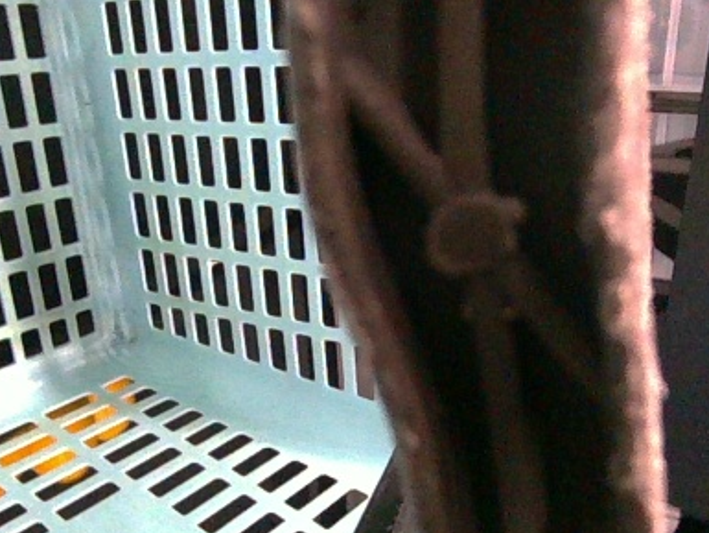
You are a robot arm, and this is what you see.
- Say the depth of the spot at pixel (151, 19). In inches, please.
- It's roughly 11.9 in from the lens.
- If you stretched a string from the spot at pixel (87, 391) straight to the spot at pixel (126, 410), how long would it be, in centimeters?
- Roughly 2.4 cm.
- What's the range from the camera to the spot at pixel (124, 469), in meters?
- Its depth is about 0.292 m.
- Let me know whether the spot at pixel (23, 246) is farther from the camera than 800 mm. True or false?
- False.
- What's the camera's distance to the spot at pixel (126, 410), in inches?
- It's 12.9 in away.
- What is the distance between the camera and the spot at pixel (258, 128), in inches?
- The depth is 11.7 in.
